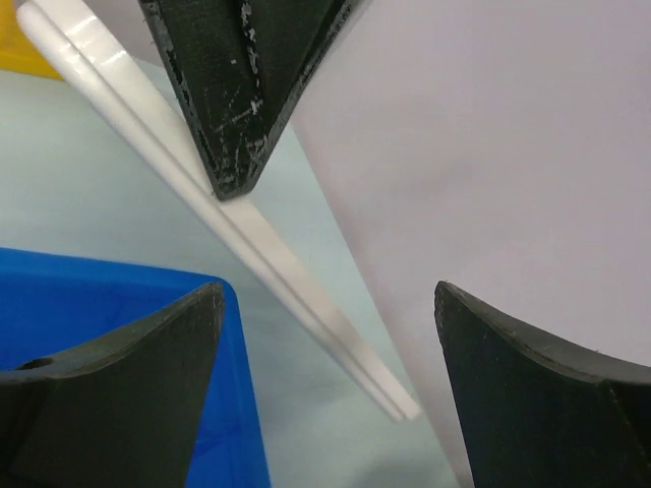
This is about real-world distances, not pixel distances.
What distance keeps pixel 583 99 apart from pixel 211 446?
414 mm

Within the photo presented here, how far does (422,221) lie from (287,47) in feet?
1.243

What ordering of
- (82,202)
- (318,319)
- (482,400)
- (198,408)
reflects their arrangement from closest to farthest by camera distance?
1. (482,400)
2. (198,408)
3. (318,319)
4. (82,202)

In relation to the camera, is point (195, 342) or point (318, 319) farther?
point (318, 319)

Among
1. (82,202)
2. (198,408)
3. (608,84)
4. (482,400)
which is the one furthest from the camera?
(608,84)

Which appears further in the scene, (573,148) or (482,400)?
(573,148)

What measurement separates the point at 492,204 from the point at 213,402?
328 mm

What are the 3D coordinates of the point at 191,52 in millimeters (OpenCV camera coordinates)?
(-36, -50, 102)

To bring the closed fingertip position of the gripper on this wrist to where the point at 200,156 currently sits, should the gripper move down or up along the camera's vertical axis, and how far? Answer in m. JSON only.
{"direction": "up", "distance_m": 0.044}

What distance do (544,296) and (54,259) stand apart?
0.383m

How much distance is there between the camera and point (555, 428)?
0.226 ft

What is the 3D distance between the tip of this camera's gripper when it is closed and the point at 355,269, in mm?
361

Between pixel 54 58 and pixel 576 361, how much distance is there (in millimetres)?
144

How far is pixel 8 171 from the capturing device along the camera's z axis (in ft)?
0.971

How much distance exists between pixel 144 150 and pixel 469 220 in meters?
0.371

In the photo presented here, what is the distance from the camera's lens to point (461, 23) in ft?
1.497

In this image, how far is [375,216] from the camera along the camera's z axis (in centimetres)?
51.9

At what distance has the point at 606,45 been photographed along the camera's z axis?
353 millimetres

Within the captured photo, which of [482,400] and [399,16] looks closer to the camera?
[482,400]

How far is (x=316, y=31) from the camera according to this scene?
0.367 feet

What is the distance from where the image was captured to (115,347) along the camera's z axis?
0.086m

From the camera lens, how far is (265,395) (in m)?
0.323

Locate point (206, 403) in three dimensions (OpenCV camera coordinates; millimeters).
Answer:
(-73, 93, 235)

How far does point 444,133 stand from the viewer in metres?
0.461

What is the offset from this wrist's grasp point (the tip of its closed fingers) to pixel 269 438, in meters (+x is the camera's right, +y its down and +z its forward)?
(-0.045, 0.130, 0.153)

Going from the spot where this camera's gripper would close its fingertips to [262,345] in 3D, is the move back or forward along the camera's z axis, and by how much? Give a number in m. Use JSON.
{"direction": "forward", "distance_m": 0.202}

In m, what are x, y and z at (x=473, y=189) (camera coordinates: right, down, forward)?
(0.155, -0.062, 0.429)
